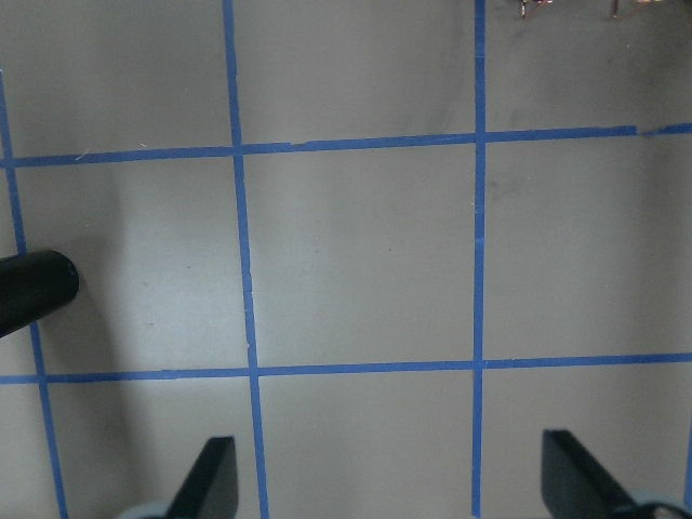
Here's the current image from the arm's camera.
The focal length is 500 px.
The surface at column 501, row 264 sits 51.9 cm from the camera.
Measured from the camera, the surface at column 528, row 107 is 49.0 cm away.
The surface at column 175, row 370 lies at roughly 55.2 cm from the camera.
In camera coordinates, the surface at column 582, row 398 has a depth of 54.3 cm.
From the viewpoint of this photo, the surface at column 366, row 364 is 54.3 cm away.
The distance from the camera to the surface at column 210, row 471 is 12.2 cm.
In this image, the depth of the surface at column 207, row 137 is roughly 50.5 cm.
